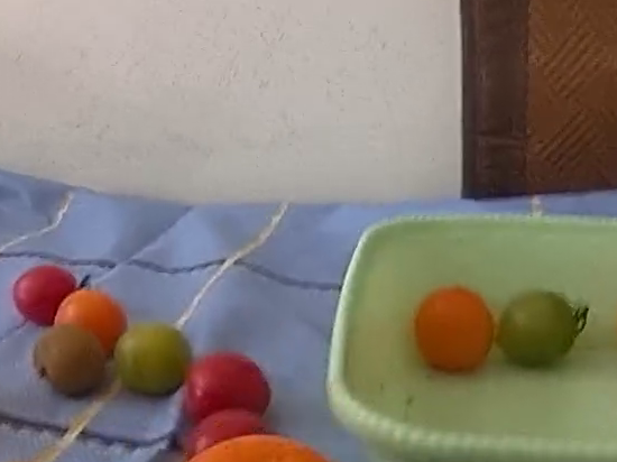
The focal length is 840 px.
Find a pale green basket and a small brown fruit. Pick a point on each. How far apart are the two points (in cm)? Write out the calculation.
Pale green basket: at (591, 456), depth ~ 17.3 cm
Small brown fruit: at (67, 356), depth ~ 31.2 cm
Difference in the image plane ~ 14.7 cm
Depth difference = 31.2 - 17.3 = 13.9 cm
Total distance = sqrt(difference in the image plane**2 + depth difference**2) = sqrt(14.7**2 + 13.9**2) = 20.2 cm
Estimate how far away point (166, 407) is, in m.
0.305
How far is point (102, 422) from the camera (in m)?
0.300
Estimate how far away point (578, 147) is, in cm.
44.2
